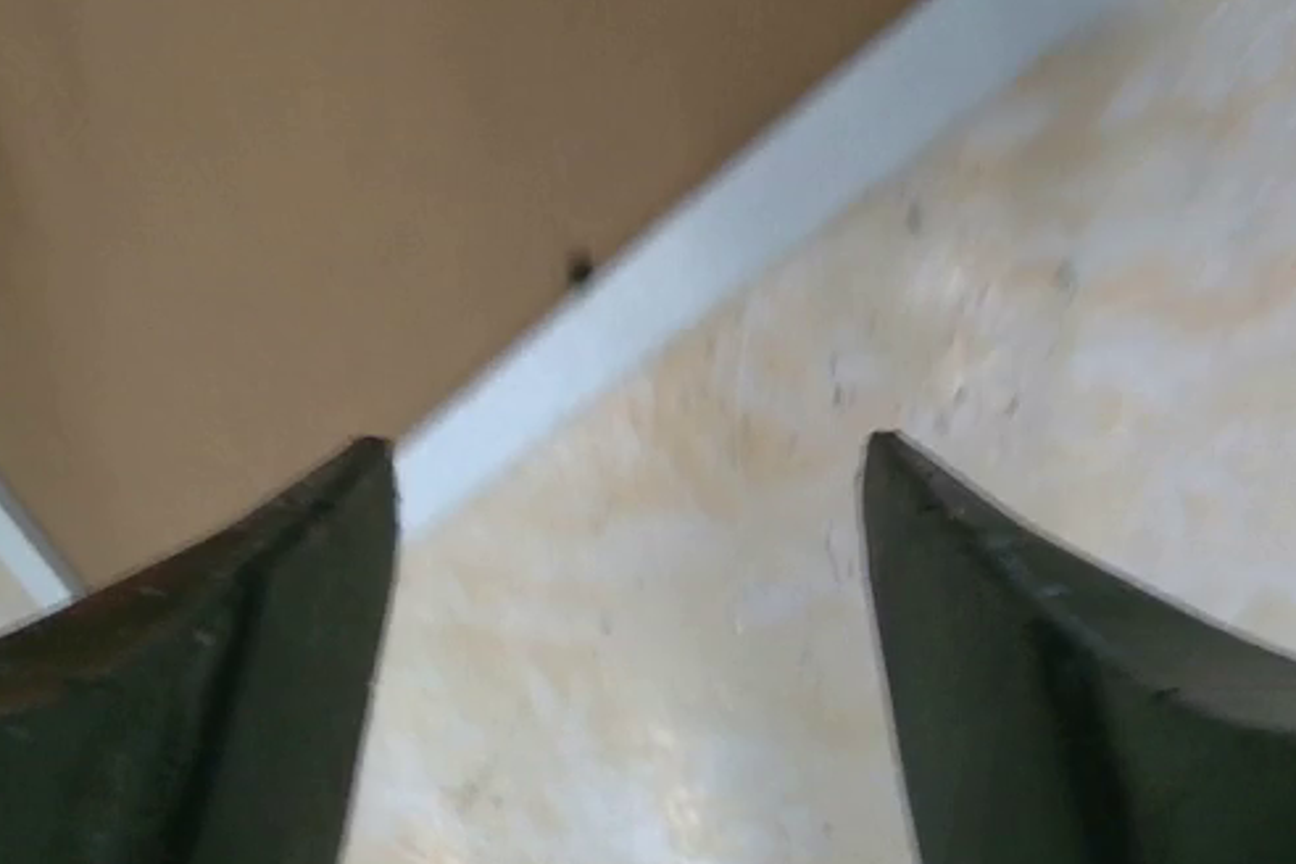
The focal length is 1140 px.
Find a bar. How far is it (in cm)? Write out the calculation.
Position in the image: (912, 54)
Endpoints: (917, 7), (987, 96)
Size in pixels = √((987 − 917)² + (96 − 7)²) = 113 px
True size ≈ 2.1 cm
Distance from the camera = focal length × true size ÷ size in pixels = 1140 × 2.1 ÷ 113 = 21.2 cm
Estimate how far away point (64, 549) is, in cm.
36.7
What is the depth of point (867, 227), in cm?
23.0
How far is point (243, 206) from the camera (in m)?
0.286
